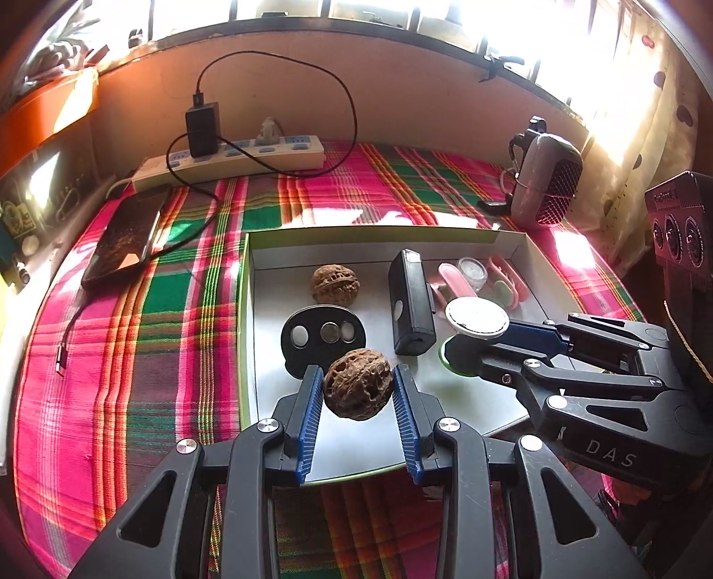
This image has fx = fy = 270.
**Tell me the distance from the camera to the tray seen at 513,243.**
Roughly 8.9 inches from the viewpoint.

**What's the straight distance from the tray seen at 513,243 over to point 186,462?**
10.9 inches or so.

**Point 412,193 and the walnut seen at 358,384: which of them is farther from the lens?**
Probably point 412,193.

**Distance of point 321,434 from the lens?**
About 5.0 inches.

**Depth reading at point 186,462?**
Around 2.2 inches.

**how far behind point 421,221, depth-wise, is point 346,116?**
Approximately 4.3 inches.

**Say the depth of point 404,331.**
Looks like 5.9 inches.

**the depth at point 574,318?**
The camera is 5.2 inches from point 574,318.

